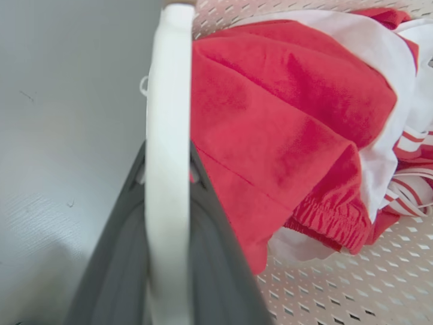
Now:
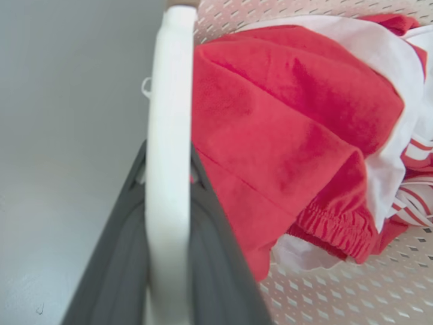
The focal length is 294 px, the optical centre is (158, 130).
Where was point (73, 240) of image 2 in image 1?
[114, 44]
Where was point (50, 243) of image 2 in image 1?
[98, 45]
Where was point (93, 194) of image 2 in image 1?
[128, 14]
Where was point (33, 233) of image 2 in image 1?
[88, 36]
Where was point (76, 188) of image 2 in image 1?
[117, 8]
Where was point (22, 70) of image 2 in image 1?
out of view
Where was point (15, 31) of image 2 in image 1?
out of view
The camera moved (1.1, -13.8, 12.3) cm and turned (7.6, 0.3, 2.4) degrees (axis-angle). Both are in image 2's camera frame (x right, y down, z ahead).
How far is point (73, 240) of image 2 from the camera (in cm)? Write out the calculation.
In image 1: (114, 44)
Lens distortion: small
Corrected for the turn = (114, 44) rotated by (-7.6, -0.3, -2.4) degrees = (111, 87)
Parallax in y = 87 − 240 = -153 px
Pixels from centre = 87 − 130 = -43 px
Depth = (focal length × move down − pixels from centre × move ahead) / parallax = (294 × (-13.8) − (-43) × 12.3) / (-153) = (-4057.2 − (-528.9)) / (-153) = -3528.3 / (-153) = 23.1 cm
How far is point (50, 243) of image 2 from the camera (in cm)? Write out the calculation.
In image 1: (98, 45)
Lens distortion: small
Corrected for the turn = (98, 45) rotated by (-7.6, -0.3, -2.4) degrees = (95, 88)
Parallax in y = 88 − 243 = -155 px
Pixels from centre = 88 − 130 = -42 px
Depth = (focal length × move down − pixels from centre × move ahead) / parallax = (294 × (-13.8) − (-42) × 12.3) / (-155) = (-4057.2 − (-516.6)) / (-155) = -3540.6 / (-155) = 22.8 cm
